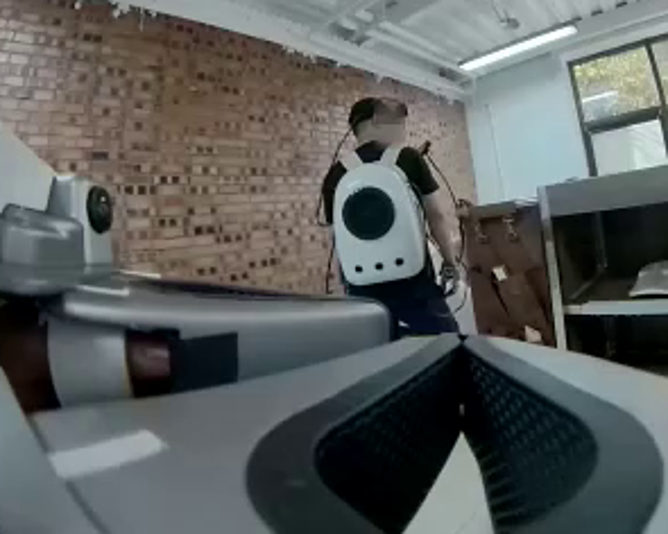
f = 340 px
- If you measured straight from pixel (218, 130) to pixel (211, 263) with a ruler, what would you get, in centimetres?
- 82.0 centimetres
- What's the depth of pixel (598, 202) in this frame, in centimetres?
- 57.6 centimetres
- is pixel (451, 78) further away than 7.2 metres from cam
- no
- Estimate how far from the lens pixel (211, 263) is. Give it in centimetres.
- 221.8 centimetres
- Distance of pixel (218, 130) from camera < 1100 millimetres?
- no
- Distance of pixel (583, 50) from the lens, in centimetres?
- 239.4 centimetres
